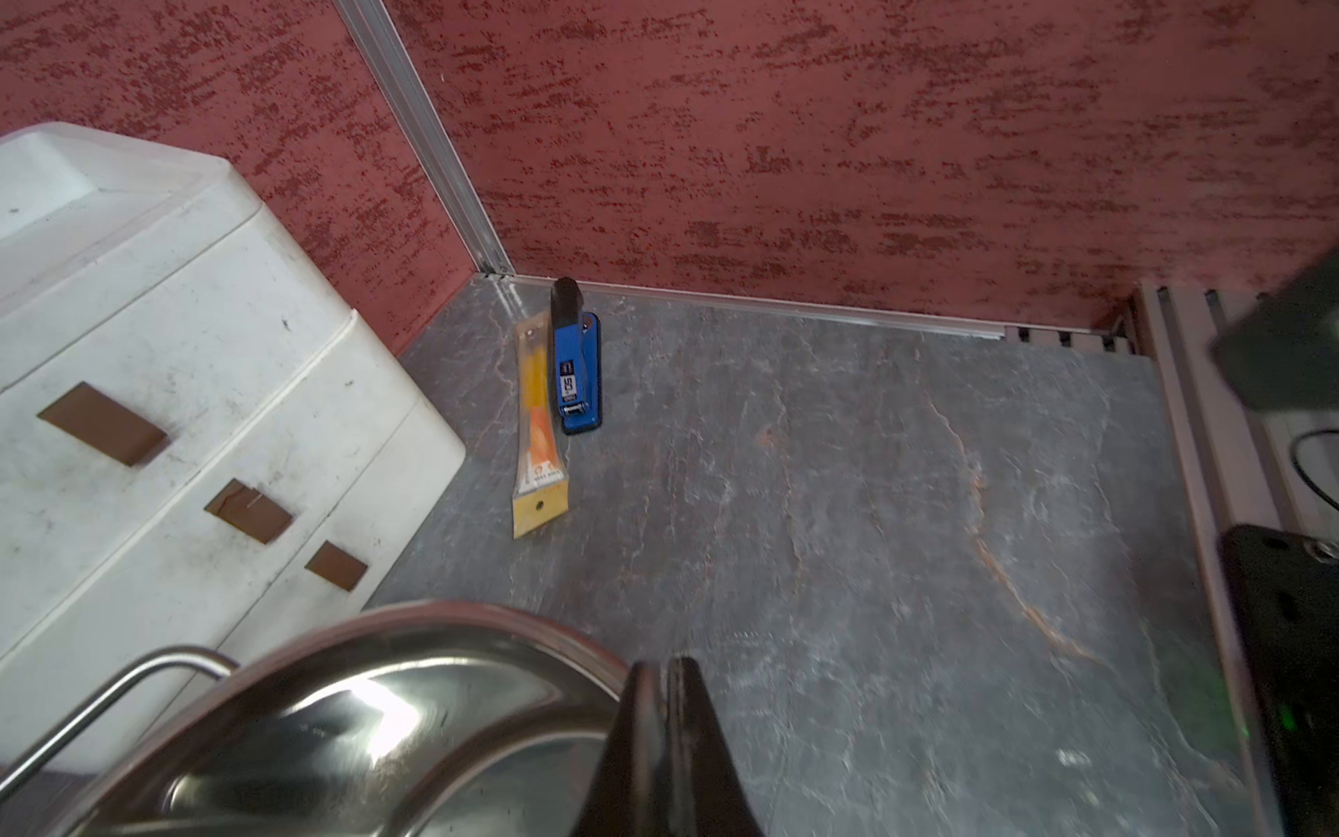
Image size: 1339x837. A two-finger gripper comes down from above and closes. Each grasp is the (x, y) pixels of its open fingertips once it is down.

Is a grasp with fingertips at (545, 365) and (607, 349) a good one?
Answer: Yes

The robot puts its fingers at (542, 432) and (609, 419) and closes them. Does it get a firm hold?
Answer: No

